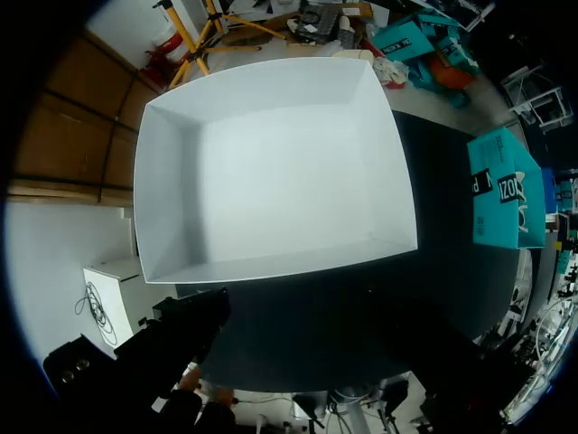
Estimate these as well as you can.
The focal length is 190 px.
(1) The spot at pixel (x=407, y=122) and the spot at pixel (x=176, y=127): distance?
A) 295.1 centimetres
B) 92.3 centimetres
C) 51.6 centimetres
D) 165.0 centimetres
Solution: C
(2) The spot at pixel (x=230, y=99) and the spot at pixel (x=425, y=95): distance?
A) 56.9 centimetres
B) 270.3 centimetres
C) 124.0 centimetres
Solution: A
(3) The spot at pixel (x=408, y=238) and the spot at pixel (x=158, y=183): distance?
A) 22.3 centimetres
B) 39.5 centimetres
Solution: B
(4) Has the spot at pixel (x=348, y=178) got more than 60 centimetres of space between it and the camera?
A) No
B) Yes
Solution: A
